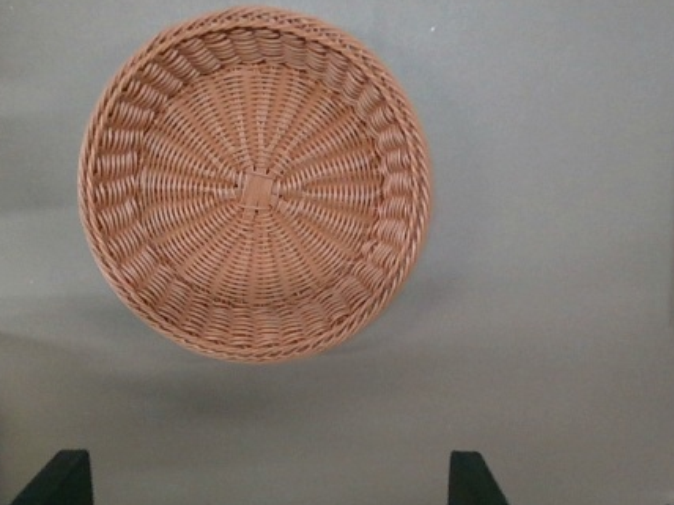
### What's the distance between the surface at (607, 90) and the surface at (375, 312)? Measure in centimetres. No need to be exact. Digits only.
29

### Please compute the straight-line distance between the surface at (460, 241) and the surface at (259, 283). Measure in centimetres. No need to be exact. Digits only.
19

### Estimate the camera's range to the surface at (375, 312). Measure in centimetres. No need to be exact. Digits only.
52

### Along the viewing direction, how far away is the surface at (170, 104)? Measure in centimetres. No need to be exact. Digits only.
53

### Checking: how far is the surface at (654, 401) from my camera right now? Measure in centimetres. No need to be exact. Digits only.
62

### Please compute the straight-line distance between the surface at (654, 401) and the surface at (170, 104). Measure in centimetres. No need to be exact. Digits only.
55

